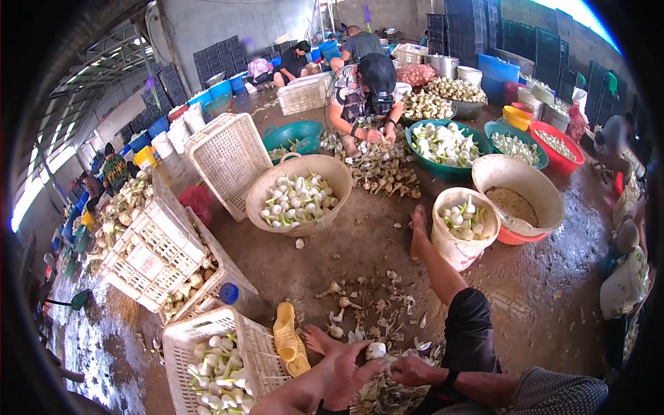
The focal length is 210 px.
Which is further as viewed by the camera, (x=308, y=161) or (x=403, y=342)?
(x=308, y=161)

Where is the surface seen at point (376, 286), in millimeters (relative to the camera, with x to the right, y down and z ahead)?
(152, 286, 804)

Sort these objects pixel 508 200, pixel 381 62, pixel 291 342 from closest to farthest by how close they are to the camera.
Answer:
pixel 291 342 → pixel 381 62 → pixel 508 200

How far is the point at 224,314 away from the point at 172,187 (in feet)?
7.446

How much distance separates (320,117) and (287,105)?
55.5cm

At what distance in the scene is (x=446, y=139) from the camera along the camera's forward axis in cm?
108.4

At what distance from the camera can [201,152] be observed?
40.75 inches

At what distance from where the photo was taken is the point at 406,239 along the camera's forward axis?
0.926m

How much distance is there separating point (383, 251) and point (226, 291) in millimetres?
653

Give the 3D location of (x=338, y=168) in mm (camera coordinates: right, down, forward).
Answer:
(3, -239, 1098)

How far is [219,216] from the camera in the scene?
1.375m

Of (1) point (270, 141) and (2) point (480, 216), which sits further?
(1) point (270, 141)

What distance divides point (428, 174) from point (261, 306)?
110.1 centimetres

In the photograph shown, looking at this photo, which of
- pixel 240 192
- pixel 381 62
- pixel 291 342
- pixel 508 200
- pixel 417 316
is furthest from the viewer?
pixel 240 192

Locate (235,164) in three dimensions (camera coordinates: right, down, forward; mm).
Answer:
(-685, -336, 1274)

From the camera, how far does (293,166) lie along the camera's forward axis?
1235 millimetres

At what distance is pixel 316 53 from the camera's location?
537.8 centimetres

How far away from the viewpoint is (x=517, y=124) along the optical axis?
118.1cm

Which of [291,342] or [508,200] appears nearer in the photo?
[291,342]

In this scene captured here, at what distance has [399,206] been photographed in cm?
106.8

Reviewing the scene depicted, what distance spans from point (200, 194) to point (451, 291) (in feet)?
4.296

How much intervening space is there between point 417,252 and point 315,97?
218.0 centimetres

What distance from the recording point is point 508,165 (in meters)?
0.902
